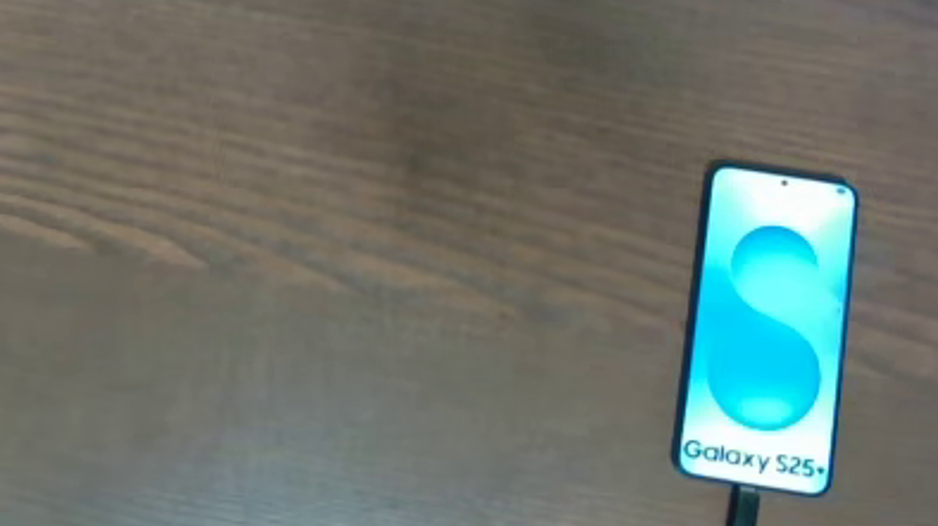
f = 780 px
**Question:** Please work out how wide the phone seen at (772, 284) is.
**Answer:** 7.5cm.

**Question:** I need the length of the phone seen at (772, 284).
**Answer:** 15.7cm.

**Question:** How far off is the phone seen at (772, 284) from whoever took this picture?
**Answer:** 38.0cm.

